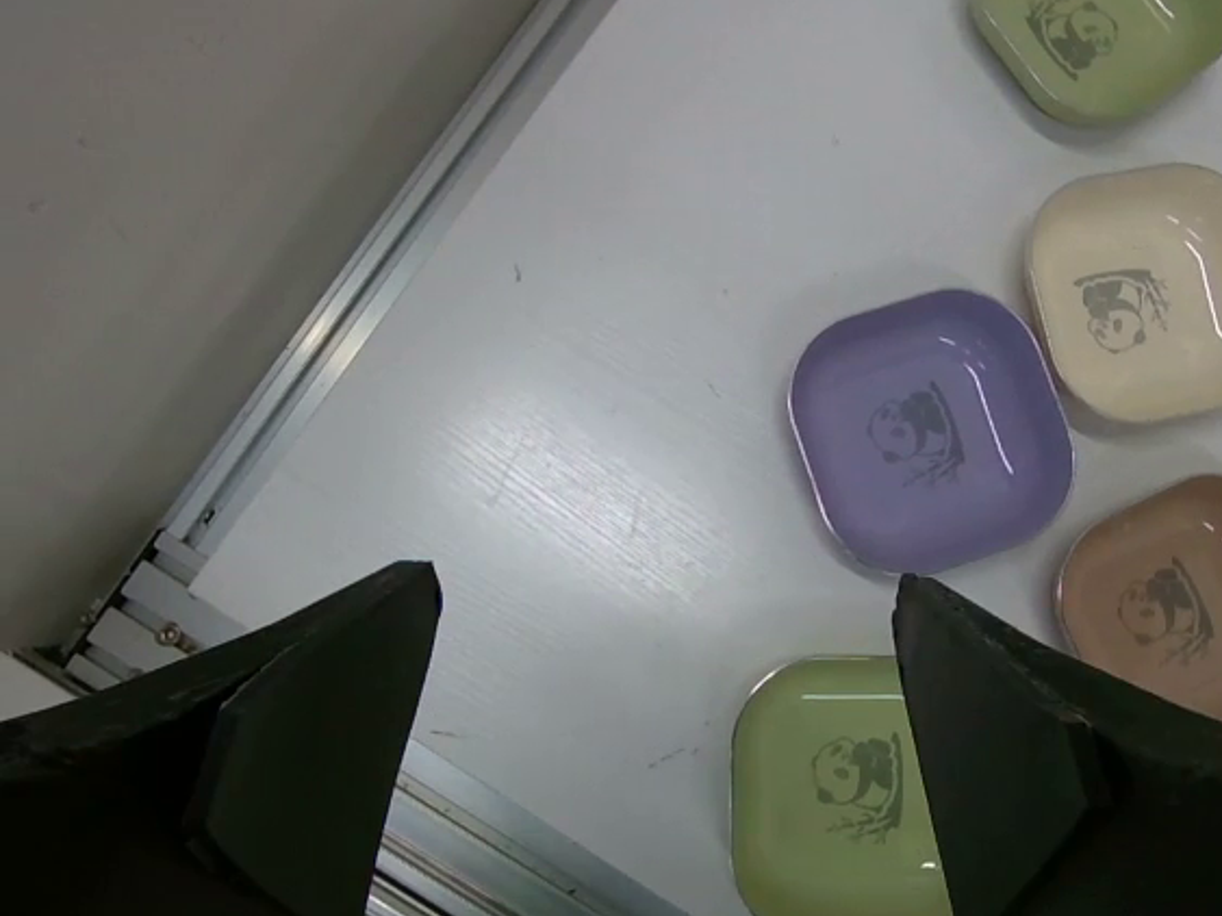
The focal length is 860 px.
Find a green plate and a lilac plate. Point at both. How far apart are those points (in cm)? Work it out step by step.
Green plate: pixel (836, 860), depth ≈ 45.0 cm
Lilac plate: pixel (927, 422), depth ≈ 48.3 cm
Difference across the image ≈ 24.2 cm
Depth difference = 48.3 - 45.0 = 3.3 cm
Distance = √(difference across the image² + depth difference²) = √(24.2² + 3.3²) = 24.4 cm
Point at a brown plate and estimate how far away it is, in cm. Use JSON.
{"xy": [1188, 595], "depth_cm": 48.3}
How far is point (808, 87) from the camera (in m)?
0.506
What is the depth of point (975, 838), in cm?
10.6
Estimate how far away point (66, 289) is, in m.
0.345
